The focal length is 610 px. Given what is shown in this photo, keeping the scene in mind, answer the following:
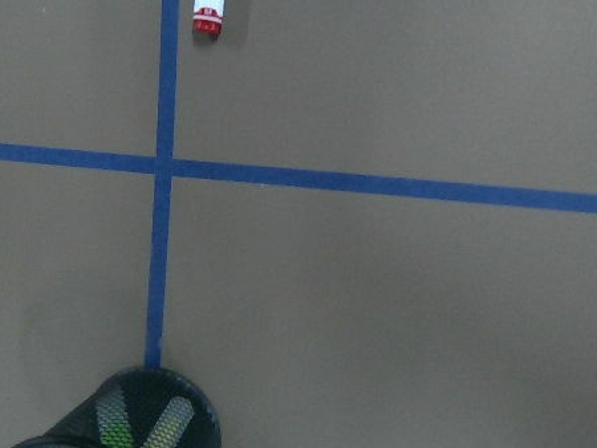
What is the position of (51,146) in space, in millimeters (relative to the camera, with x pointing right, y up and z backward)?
(-144, 45, -354)

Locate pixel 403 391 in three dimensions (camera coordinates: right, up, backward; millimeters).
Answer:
(57, -91, -337)

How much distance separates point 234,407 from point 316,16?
8.75 inches

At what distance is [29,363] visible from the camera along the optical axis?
1.225ft

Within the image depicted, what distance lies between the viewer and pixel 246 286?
1.131 feet

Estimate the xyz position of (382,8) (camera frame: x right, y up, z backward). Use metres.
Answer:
(0.044, 0.113, -0.314)

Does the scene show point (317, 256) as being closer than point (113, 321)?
Yes

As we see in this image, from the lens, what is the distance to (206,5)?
0.316 meters

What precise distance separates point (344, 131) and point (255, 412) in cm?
16.6

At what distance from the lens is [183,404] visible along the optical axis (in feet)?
1.106

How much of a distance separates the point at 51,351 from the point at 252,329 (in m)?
0.125

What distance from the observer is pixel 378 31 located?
1.035 feet

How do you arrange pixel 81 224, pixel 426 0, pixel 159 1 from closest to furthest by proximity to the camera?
pixel 426 0
pixel 159 1
pixel 81 224

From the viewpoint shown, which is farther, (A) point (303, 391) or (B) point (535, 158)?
(A) point (303, 391)

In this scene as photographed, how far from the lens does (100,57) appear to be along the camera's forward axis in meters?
0.343

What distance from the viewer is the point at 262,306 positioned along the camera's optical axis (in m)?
0.345

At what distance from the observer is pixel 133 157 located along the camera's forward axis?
34.7 centimetres

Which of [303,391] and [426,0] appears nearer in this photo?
[426,0]

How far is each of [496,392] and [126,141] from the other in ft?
0.803

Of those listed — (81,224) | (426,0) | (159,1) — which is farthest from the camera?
(81,224)

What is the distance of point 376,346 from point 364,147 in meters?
0.108

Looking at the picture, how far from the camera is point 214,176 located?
340mm

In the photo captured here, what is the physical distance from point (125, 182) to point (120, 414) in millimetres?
126
